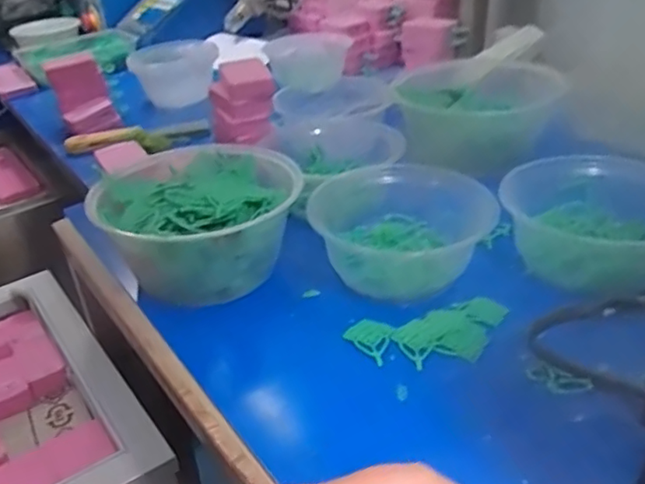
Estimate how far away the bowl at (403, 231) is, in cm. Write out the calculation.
Opposite edges: (306, 214), (500, 214)
Actual size ≈ 15.3 cm
Size in the image = 500 - 306 = 194 px
Focal length ≈ 610 px
Depth = focal length * actual size / size in the image = 610 * 15.3 / 194 = 48.1 cm
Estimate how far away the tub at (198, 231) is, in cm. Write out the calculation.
Opposite edges: (85, 200), (296, 200)
Actual size ≈ 17.3 cm
Size in the image = 296 - 85 = 211 px
Depth = focal length * actual size / size in the image = 610 * 17.3 / 211 = 50.0 cm
